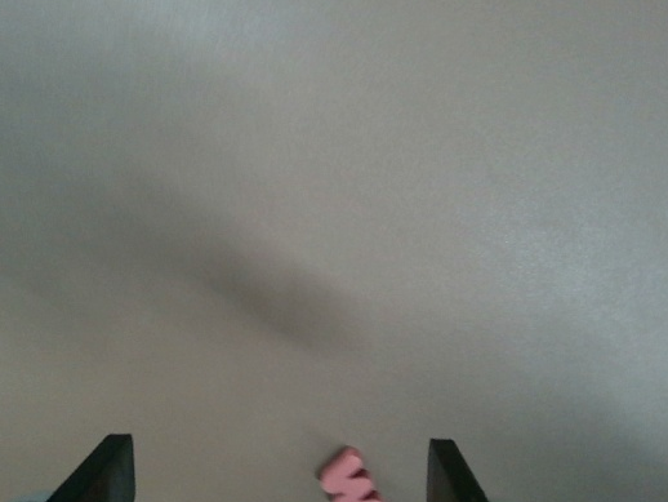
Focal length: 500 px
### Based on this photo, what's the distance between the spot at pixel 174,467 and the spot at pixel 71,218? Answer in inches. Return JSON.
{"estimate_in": 6}

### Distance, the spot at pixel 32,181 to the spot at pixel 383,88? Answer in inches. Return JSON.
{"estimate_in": 7}

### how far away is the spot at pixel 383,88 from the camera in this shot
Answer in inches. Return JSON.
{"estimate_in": 9}

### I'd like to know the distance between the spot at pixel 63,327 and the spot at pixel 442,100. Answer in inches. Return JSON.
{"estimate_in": 8}

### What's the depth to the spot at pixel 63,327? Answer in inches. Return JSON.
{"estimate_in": 10}

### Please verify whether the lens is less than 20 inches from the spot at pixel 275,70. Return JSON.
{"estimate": true}

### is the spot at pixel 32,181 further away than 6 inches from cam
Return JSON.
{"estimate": true}

